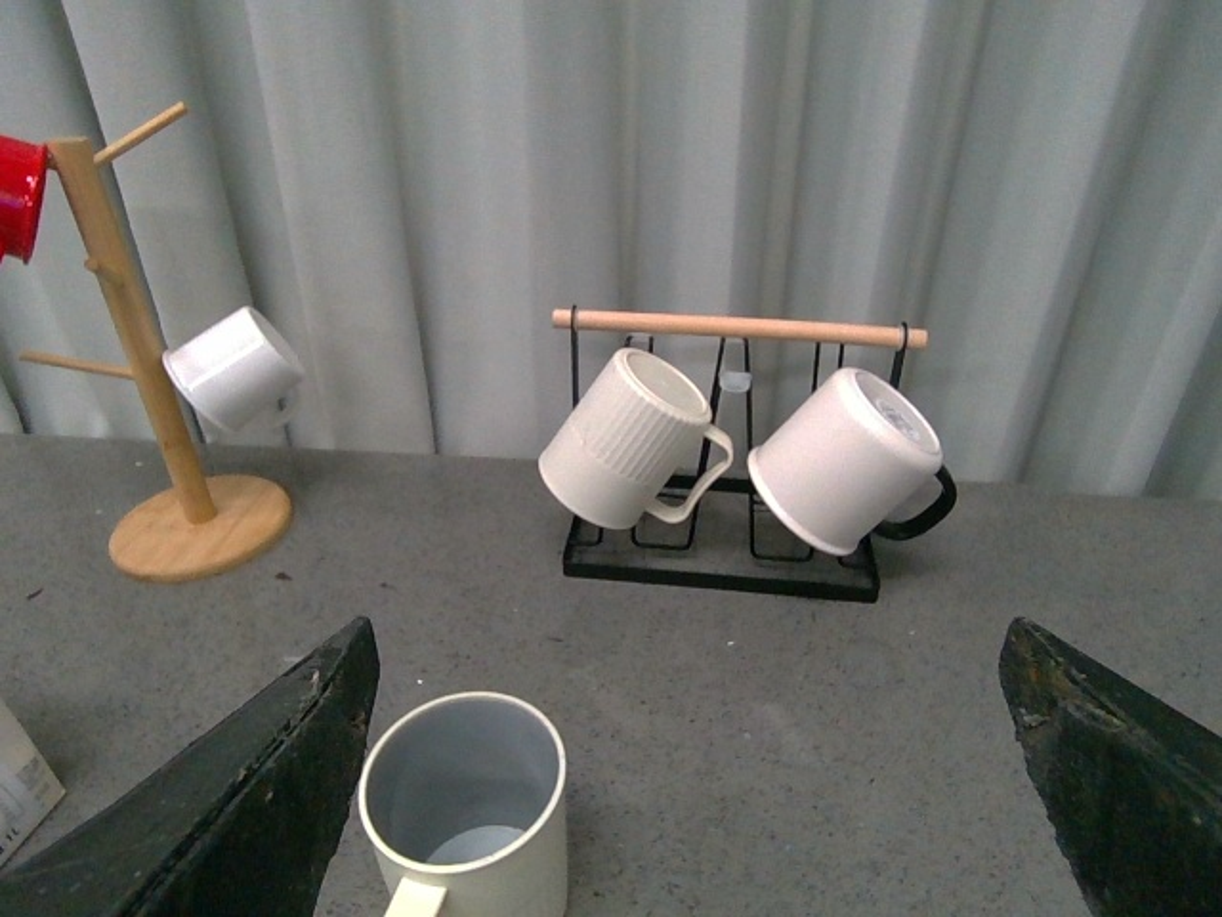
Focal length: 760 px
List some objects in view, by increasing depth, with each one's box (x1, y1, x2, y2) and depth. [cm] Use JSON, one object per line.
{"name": "white mug", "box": [357, 692, 567, 917], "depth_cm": 36.5}
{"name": "white box", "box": [0, 701, 65, 865], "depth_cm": 38.0}
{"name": "red mug", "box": [0, 136, 48, 262], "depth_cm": 42.1}
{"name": "white mug", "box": [747, 367, 957, 556], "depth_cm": 44.7}
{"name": "white mug", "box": [538, 348, 733, 529], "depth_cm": 48.0}
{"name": "white mug", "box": [162, 308, 306, 434], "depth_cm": 52.3}
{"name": "black metal dish rack", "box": [563, 309, 909, 602], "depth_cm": 58.4}
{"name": "wooden mug tree", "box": [21, 103, 292, 583], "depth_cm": 58.9}
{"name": "gray curtain", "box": [0, 0, 1222, 499], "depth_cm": 59.4}

